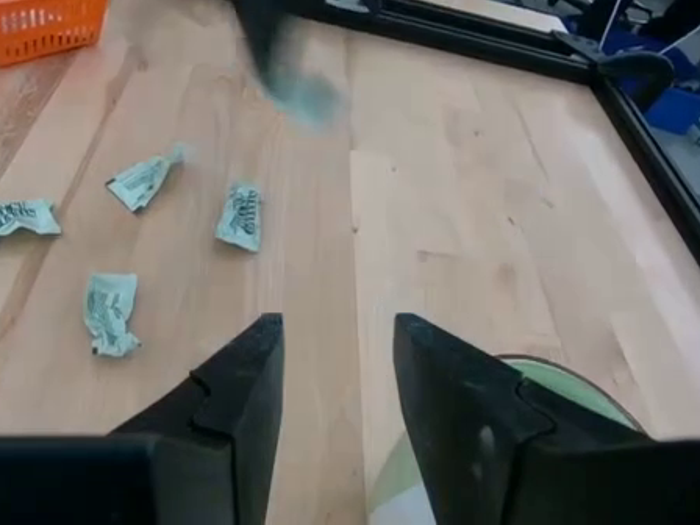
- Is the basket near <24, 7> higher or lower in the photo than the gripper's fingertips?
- higher
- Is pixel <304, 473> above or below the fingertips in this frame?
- below
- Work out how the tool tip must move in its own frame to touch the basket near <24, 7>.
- left: 20 centimeters, up: 9 centimeters and forward: 30 centimeters
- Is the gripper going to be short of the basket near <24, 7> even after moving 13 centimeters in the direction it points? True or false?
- true
